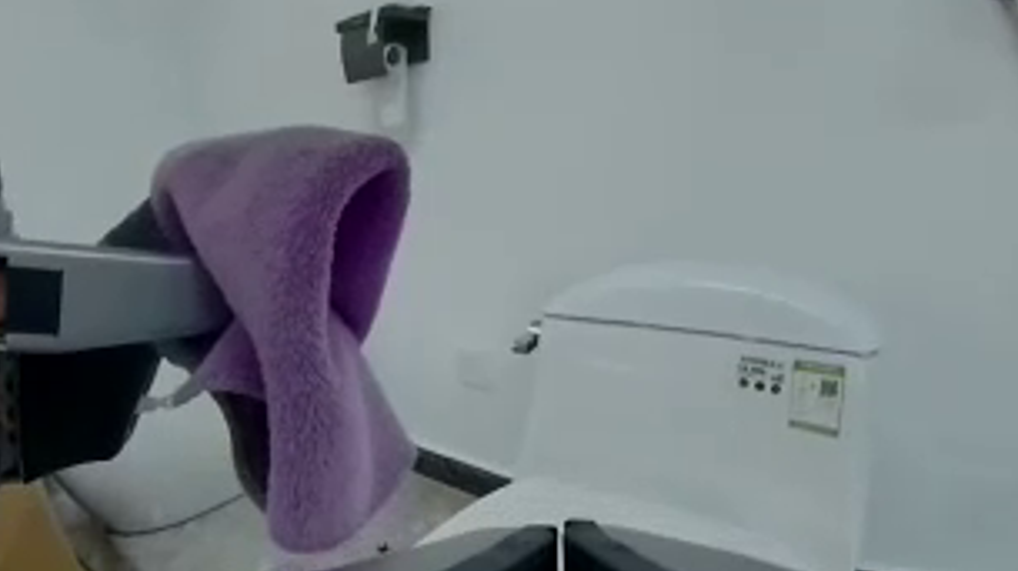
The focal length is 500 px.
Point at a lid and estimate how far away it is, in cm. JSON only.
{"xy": [762, 305], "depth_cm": 46.9}
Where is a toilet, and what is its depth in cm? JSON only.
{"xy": [702, 402], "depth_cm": 50.0}
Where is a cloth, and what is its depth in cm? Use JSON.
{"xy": [285, 218], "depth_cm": 9.9}
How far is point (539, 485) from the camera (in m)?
0.510
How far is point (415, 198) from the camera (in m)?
1.040
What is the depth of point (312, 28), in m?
1.093
